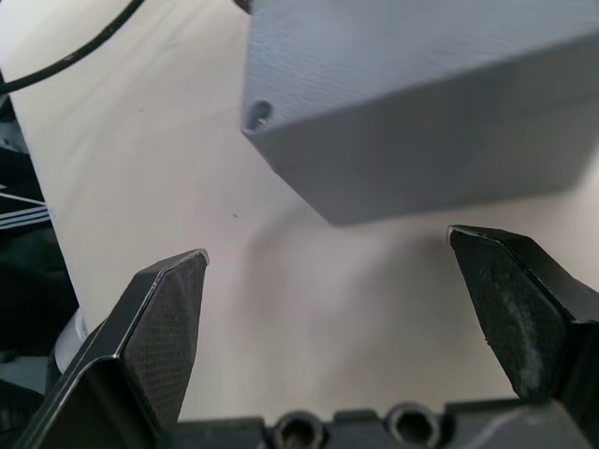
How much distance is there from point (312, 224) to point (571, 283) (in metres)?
0.082

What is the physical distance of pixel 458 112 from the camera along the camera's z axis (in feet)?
0.238

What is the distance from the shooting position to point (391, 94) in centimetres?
7.1

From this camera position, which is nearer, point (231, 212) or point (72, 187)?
point (231, 212)

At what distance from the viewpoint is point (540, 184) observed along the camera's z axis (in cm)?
9.9

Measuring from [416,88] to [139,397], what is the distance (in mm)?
74

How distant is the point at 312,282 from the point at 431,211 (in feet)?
0.147

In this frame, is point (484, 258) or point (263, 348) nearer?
point (484, 258)

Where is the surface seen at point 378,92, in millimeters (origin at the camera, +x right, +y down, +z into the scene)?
(16, -26, 72)

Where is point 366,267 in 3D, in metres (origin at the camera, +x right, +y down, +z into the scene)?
(0.022, 0.015, 0.119)

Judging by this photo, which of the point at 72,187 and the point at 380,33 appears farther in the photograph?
the point at 72,187

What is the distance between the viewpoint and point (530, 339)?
0.224 ft

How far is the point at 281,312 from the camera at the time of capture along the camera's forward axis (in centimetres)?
12.3

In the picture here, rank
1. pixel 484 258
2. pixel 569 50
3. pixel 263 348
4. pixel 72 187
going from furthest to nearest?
pixel 72 187
pixel 263 348
pixel 484 258
pixel 569 50

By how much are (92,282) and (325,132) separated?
0.146 m

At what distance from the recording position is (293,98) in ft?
0.261

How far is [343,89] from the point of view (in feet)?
0.248

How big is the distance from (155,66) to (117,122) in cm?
4.1

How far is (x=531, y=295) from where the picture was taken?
2.64 inches

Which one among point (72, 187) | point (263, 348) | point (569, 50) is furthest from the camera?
point (72, 187)

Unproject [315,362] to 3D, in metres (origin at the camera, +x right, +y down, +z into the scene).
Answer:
(0.005, 0.043, 0.112)

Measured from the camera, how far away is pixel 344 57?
0.262ft
